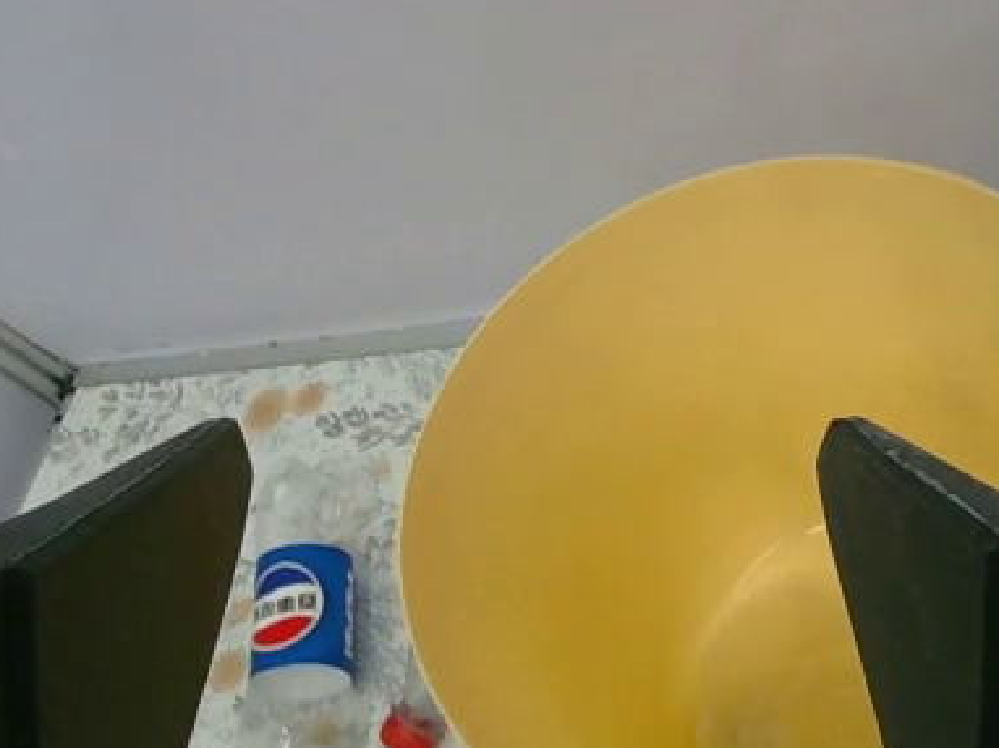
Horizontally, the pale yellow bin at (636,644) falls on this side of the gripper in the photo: right
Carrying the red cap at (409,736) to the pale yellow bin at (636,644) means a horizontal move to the right in the frame.
